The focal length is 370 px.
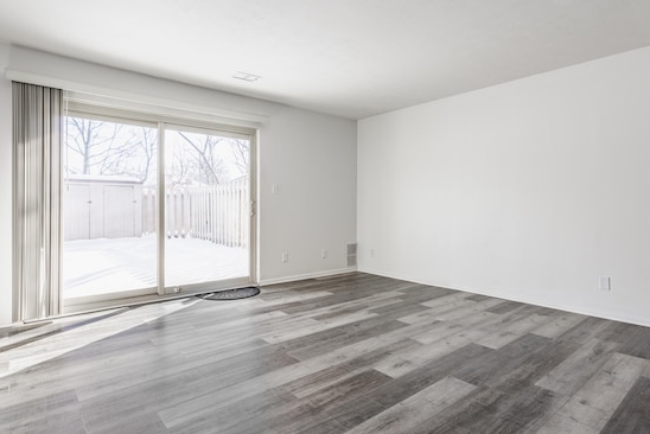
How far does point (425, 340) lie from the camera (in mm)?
2960

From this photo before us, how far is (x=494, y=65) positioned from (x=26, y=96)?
4422mm

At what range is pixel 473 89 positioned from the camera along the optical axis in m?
4.51

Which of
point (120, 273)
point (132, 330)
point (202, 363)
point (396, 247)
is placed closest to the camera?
point (202, 363)

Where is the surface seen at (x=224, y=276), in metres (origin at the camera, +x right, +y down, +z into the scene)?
(-1.29, 0.77, 4.73)

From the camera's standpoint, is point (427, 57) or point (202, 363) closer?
point (202, 363)

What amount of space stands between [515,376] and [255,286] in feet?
10.6

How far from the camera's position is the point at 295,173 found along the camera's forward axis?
5.24 meters

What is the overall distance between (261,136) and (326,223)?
1645mm

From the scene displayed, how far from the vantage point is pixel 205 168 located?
4.53 metres

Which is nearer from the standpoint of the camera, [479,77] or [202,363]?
[202,363]

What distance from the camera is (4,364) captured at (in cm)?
243

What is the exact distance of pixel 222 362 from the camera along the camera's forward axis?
2.53 m

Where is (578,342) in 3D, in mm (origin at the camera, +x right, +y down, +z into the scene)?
(1974, 975, 2998)

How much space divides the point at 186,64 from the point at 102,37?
776mm

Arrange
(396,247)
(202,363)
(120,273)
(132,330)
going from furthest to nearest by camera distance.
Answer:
(396,247), (120,273), (132,330), (202,363)

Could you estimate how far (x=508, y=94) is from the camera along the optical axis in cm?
426

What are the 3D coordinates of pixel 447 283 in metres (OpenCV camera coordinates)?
(1.58, 0.86, 4.86)

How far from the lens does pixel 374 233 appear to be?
19.1 ft

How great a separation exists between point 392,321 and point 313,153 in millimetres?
2865

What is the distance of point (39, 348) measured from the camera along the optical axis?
8.88 feet

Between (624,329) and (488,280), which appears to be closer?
(624,329)

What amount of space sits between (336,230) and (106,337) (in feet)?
11.5
